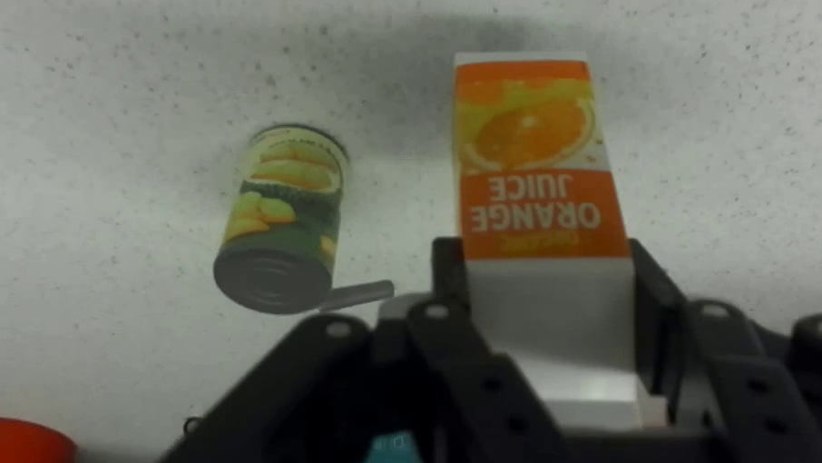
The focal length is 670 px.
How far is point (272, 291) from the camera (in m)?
0.242
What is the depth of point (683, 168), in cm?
27.2
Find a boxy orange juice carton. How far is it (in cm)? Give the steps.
Location: (541, 225)
Edge pixels: (465, 251), (623, 229)
Size in the image = √((623 - 465)² + (251 - 229)²) = 160 px
Physical size ≈ 3.7 cm
Depth = focal length × physical size / size in the image = 670 × 3.7 / 160 = 15.5 cm
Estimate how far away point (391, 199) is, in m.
0.295
